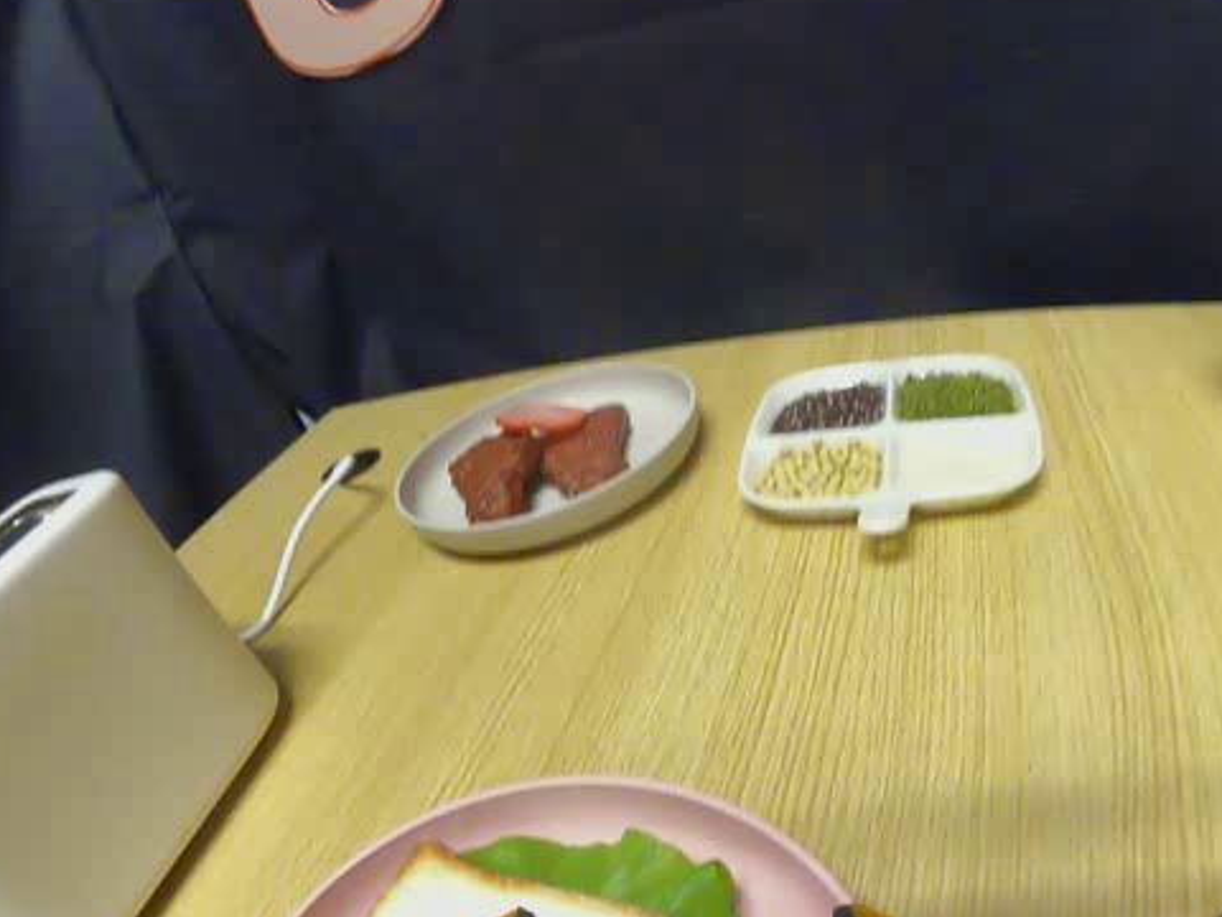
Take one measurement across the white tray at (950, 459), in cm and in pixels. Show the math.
Physical size ≈ 16.0 cm
Opposite edges: (740, 461), (1039, 432)
Size in the image = sqrt((1039 - 740)^2 + (461 - 432)^2) = 300 px
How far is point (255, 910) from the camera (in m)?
0.28
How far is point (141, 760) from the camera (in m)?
0.29
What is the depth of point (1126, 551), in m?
0.33
